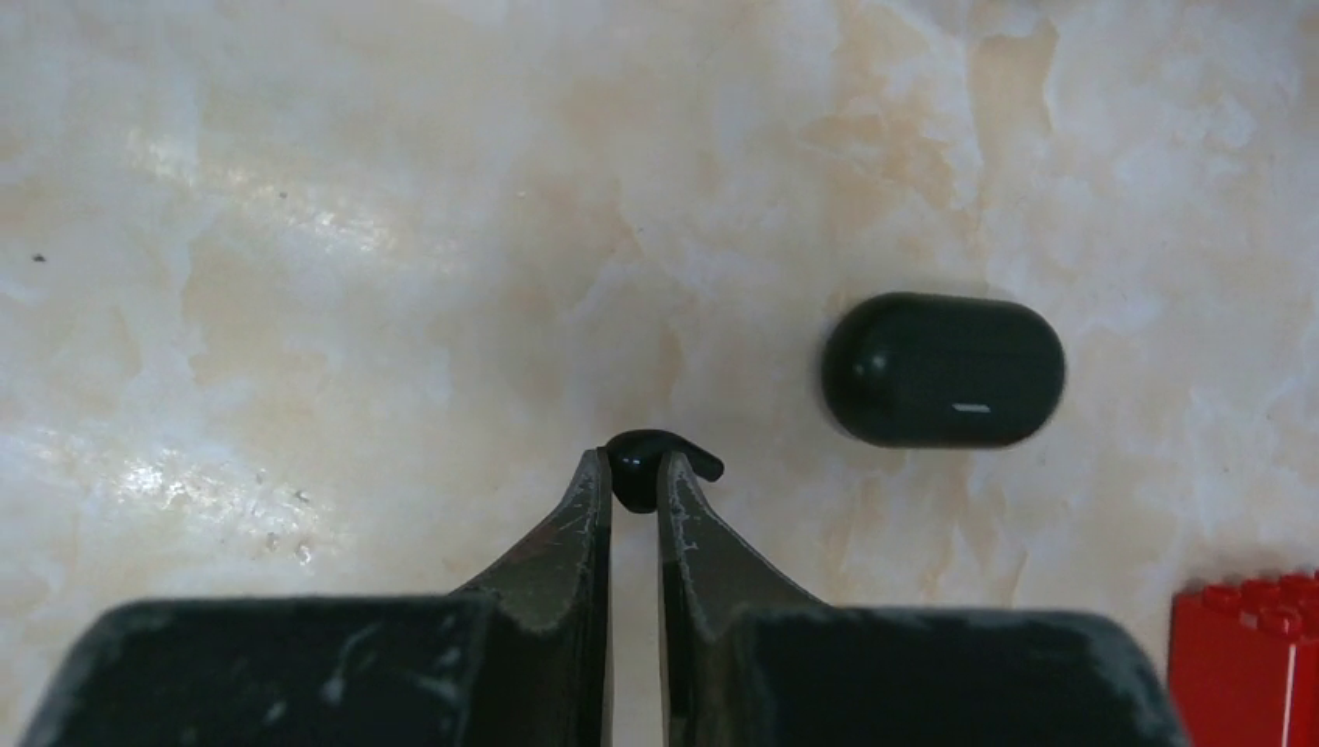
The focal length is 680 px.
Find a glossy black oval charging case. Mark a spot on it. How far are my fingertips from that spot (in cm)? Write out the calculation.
Where the fingertips would meet: at (642, 471), depth: about 14.9 cm
Glossy black oval charging case: at (941, 366), depth: about 16.3 cm
Forward = object depth - fingertip depth = 16.3 - 14.9 = 1.4 cm
Right of the fingertips: about 7.2 cm
Down from the fingertips: about -2.3 cm
Straight-line distance = sqrt(forward^2 + right^2 + down^2) = sqrt(1.4^2 + 7.2^2 + (-2.3)^2) = 7.7 cm
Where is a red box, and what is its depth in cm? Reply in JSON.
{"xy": [1243, 654], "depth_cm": 19.8}
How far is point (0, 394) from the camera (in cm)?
13.7
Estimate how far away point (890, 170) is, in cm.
17.8
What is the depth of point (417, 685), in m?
0.031
